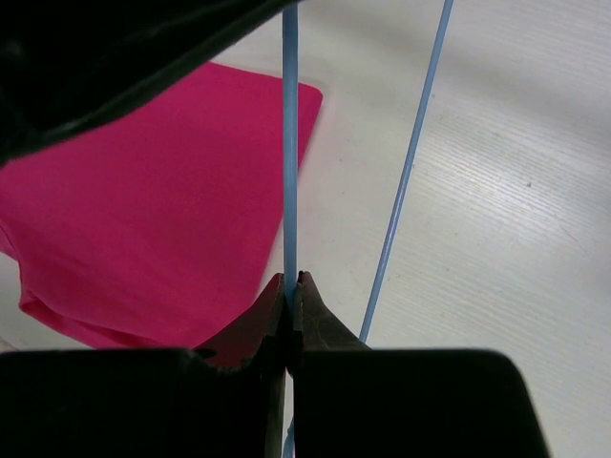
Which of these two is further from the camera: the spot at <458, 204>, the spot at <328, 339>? the spot at <458, 204>
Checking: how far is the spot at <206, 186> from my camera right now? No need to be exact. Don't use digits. thirty-four centimetres
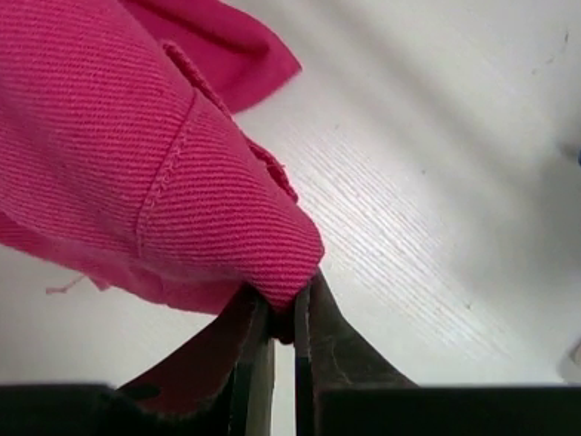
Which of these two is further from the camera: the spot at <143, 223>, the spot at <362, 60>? the spot at <362, 60>
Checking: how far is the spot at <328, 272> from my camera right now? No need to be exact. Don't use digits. forty-nine centimetres
